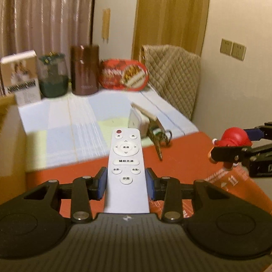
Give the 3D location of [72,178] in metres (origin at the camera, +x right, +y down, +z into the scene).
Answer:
(-0.125, 0.085, 0.282)

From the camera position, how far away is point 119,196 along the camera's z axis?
124 millimetres

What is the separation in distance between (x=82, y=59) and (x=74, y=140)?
0.31m

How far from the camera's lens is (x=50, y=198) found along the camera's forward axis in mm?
68

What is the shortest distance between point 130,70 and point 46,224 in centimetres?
62.3

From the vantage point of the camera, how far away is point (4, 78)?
1.159 ft

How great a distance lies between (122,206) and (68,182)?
0.20 metres

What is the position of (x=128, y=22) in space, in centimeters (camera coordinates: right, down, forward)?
(-2.9, -55.9, 62.5)

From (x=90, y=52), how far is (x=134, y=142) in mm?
451

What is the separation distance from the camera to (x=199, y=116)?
3.390ft

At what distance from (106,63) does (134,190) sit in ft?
1.88

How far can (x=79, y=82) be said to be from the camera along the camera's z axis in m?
0.53

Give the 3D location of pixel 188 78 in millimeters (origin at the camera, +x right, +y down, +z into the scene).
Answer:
(311, -337, 835)

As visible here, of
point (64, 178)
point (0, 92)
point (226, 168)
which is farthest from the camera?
point (0, 92)

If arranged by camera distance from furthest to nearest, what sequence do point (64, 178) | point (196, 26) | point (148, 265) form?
1. point (196, 26)
2. point (64, 178)
3. point (148, 265)

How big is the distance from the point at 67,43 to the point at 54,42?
11.8 centimetres

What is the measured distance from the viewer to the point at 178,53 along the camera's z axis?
0.73 m

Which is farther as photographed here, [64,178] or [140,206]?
[64,178]

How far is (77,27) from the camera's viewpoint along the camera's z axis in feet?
3.61

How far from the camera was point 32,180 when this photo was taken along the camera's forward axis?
25.6cm

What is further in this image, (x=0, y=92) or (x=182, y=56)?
(x=0, y=92)

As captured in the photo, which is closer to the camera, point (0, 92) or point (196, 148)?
point (196, 148)

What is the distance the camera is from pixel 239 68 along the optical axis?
2.196 ft
